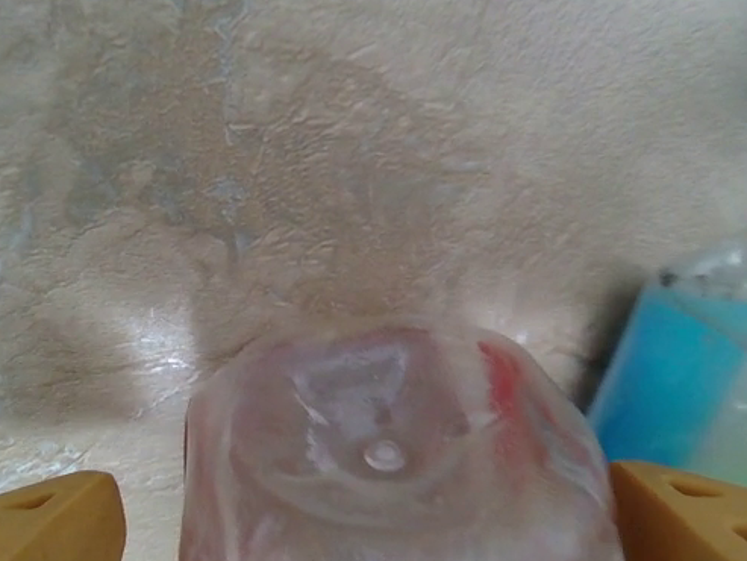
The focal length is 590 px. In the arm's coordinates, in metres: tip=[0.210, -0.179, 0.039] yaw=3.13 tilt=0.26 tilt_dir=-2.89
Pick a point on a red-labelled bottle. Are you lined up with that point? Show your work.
Red-labelled bottle: pixel (394, 478)
Where the gripper would land: (323, 406)
Gap right in the image ≈ 0.002 m
Gap up in the image ≈ 0.015 m (measured in the arm's xy plane; from this camera angle, the point appears below the landing spot)
Image right, in the arm's axes = (cos(yaw), sin(yaw)) = (cos(3.13), sin(3.13)) = (-1.000, 0.012)
Image up, in the arm's axes = (-sin(yaw), cos(yaw)) = (-0.012, -1.000)
Move = gap right × image right + gap up × image up = 0.002 × (-1.000, 0.012) + 0.015 × (-0.012, -1.000) = (-0.002, -0.015) m
Target = tip + move = (0.210, -0.179) + (-0.002, -0.015) = (0.208, -0.194) m
Distance to move = √((-0.002)² + (-0.015)²) = 0.015 m
Lined up (within 0.02 m)? 0.015 < 0.02, so yes
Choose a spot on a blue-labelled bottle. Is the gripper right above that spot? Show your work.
Blue-labelled bottle: pixel (675, 372)
Where the gripper would land: (323, 406)
Gap right in the image ≈ 0.079 m
Gap up in the image ≈ -0.002 m
Image right, in the arm's axes = (cos(yaw), sin(yaw)) = (cos(3.13), sin(3.13)) = (-1.000, 0.012)
Image up, in the arm's axes = (-sin(yaw), cos(yaw)) = (-0.012, -1.000)
Move = gap right × image right + gap up × image up = 0.079 × (-1.000, 0.012) + (-0.002) × (-0.012, -1.000) = (-0.079, 0.003) m
Target = tip + move = (0.210, -0.179) + (-0.079, 0.003) = (0.131, -0.176) m
Distance to move = √((-0.079)² + 0.003²) = 0.079 m
Lined up (within 0.02 m)? 0.079 ≥ 0.02, so no
